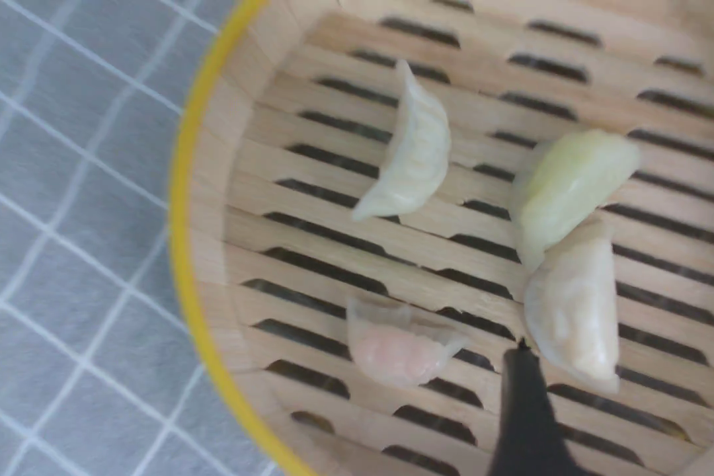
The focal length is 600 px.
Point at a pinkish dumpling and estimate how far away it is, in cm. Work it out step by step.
Pixel: (404, 351)
Edge pixels: (349, 338), (455, 353)
Size in pixels = sqrt((455 - 349)^2 + (353 - 338)^2) = 107 px
Physical size: about 3.7 cm
Distance from the camera = focal length * physical size / size in pixels = 600 * 3.7 / 107 = 20.7 cm
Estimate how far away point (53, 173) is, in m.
0.269
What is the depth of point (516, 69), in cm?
21.9
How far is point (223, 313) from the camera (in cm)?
21.3
